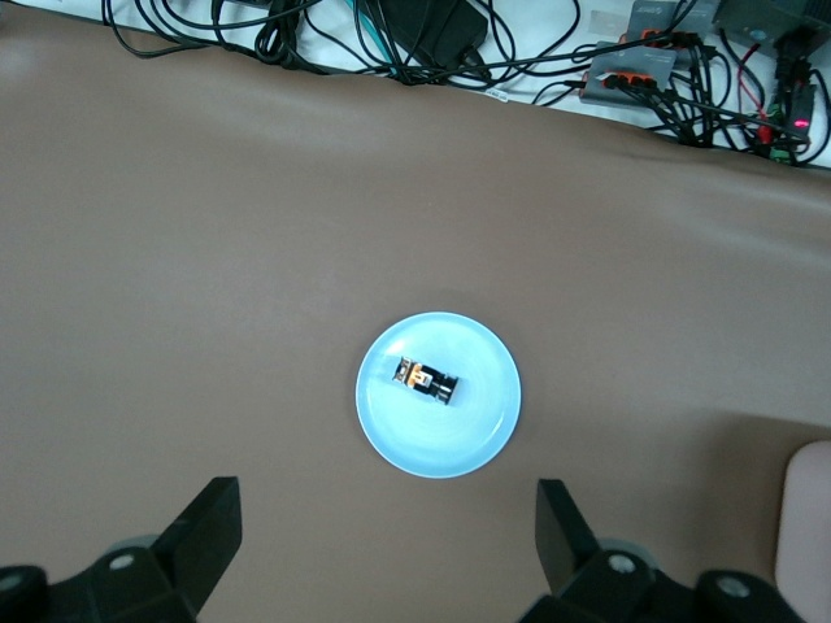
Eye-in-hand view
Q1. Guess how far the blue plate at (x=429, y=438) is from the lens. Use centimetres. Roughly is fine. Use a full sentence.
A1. From the lens, the blue plate at (x=429, y=438) is about 58 cm away.

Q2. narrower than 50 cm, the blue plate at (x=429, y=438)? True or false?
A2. true

